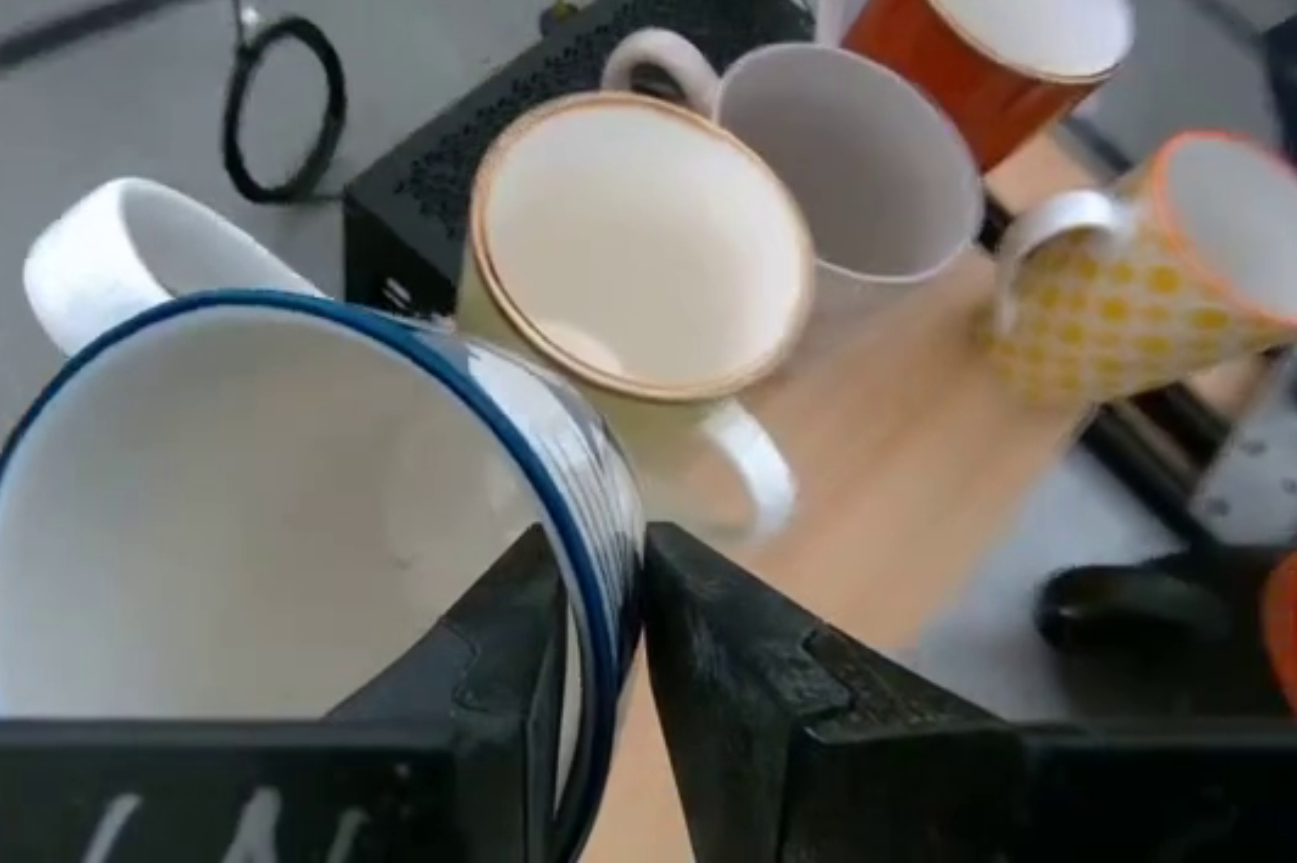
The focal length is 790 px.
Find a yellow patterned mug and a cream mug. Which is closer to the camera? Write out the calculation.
Yellow patterned mug: pixel (1127, 276), depth ≈ 29.3 cm
Cream mug: pixel (639, 254), depth ≈ 20.5 cm
Depths: 20.5 < 29.3
Closer to the camera: cream mug
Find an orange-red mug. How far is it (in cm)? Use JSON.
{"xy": [981, 45], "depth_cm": 27.6}
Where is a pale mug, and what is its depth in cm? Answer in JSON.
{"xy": [849, 154], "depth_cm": 28.9}
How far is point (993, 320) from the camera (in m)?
0.366
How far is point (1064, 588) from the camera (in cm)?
31.9
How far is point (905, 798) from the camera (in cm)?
4.5
